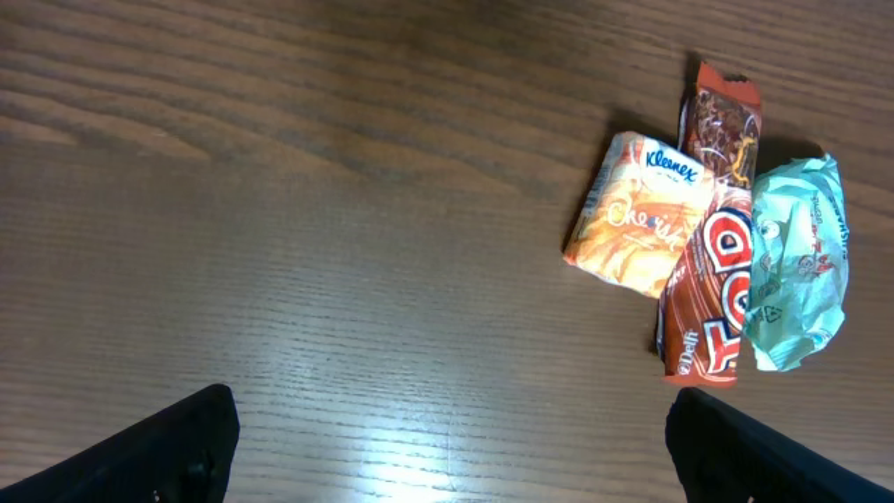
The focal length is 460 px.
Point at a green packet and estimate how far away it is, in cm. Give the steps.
Position in the image: (799, 231)
Endpoints: (792, 368), (804, 160)
Apparent size = sqrt((804 - 792)^2 + (368 - 160)^2) = 208 px
Actual size ≈ 11.1 cm
Depth = focal length * actual size / apparent size = 460 * 11.1 / 208 = 24.5 cm
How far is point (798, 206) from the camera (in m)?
0.24
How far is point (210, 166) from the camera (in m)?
0.23
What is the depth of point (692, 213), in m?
0.23
